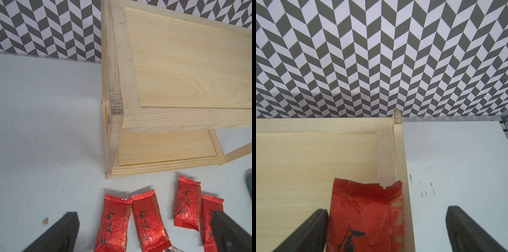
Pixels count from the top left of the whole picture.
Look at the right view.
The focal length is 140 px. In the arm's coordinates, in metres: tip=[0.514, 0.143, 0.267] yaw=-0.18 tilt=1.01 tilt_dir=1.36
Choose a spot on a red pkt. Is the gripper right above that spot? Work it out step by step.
Red pkt: at (362, 217)
Spot straight below the gripper: (377, 211)
Offset right in the image ≈ -0.009 m
Offset up in the image ≈ -0.004 m
Image right, in the arm's axes = (cos(yaw), sin(yaw)) = (cos(-0.18), sin(-0.18)) = (0.984, -0.179)
Image up, in the arm's axes = (-sin(yaw), cos(yaw)) = (0.179, 0.984)
Move = offset right × image right + offset up × image up = -0.009 × (0.984, -0.179) + (-0.004) × (0.179, 0.984) = (-0.010, -0.002) m
Target = tip + move = (0.514, 0.143) + (-0.010, -0.002) = (0.504, 0.141) m
Distance to move = √((-0.010)² + (-0.002)²) = 0.010 m
Lined up (within 0.02 m)? 0.010 < 0.02, so yes
